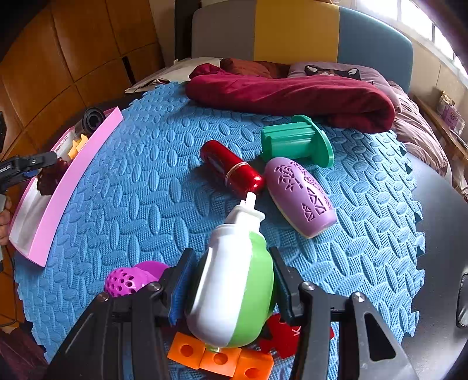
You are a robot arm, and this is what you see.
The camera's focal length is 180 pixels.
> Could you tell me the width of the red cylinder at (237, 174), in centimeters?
roughly 2.3 centimeters
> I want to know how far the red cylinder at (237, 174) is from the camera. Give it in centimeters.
Its depth is about 14.1 centimeters.
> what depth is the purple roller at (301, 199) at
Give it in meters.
About 0.119 meters.
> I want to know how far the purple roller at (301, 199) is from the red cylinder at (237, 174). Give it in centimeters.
It comes to 5.3 centimeters.
